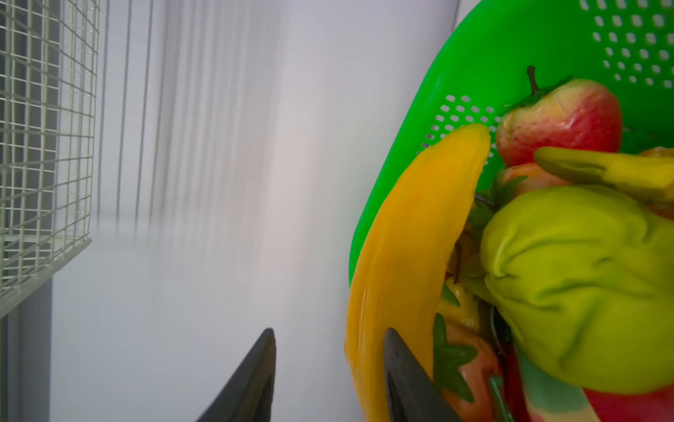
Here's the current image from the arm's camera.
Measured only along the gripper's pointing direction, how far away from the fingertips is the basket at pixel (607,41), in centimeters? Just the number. 8.3
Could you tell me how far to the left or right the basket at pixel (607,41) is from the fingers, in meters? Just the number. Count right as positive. +0.146
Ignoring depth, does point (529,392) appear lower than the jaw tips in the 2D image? yes
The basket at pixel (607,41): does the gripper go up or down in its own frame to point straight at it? up
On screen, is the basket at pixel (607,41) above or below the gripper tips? above
